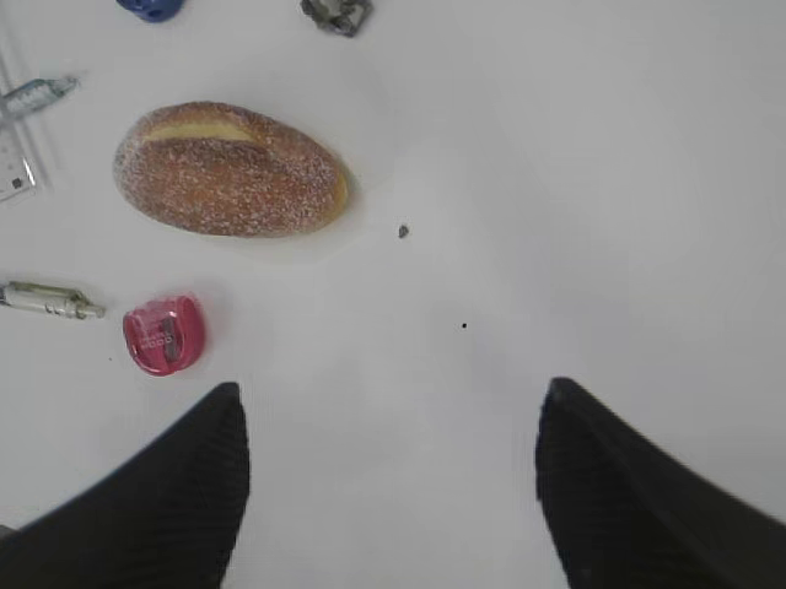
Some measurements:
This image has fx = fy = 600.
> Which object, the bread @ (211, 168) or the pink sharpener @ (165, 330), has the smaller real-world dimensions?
the pink sharpener
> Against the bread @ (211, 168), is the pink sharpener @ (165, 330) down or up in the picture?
down
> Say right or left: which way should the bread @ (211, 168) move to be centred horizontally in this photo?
right
